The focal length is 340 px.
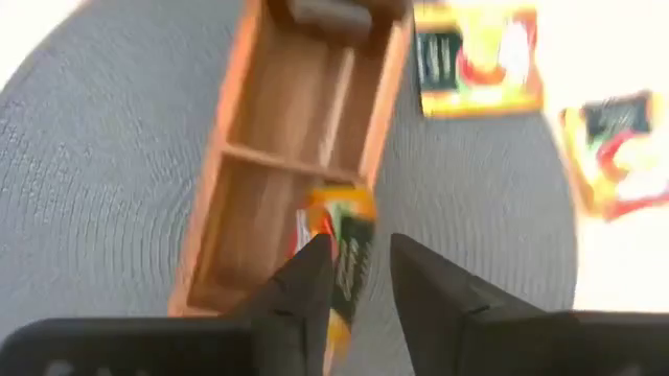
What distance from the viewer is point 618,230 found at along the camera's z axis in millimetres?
211

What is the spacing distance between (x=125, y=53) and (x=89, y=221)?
10.4cm

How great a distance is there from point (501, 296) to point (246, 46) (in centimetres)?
14.5

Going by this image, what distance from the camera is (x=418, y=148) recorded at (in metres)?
0.207

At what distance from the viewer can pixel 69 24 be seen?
20.2cm

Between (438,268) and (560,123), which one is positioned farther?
(560,123)

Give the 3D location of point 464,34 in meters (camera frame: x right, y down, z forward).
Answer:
(0.080, -0.094, 0.204)

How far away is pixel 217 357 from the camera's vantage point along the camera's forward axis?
35 mm

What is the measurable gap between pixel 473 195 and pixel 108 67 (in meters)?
0.235

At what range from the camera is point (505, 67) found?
20.2cm

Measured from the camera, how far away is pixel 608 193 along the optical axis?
0.206 m

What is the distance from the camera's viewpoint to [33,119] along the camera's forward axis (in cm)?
20.1

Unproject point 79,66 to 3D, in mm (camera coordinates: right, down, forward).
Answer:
(-152, -75, 202)

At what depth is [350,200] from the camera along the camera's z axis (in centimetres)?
14.0

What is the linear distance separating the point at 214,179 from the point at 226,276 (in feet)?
0.215
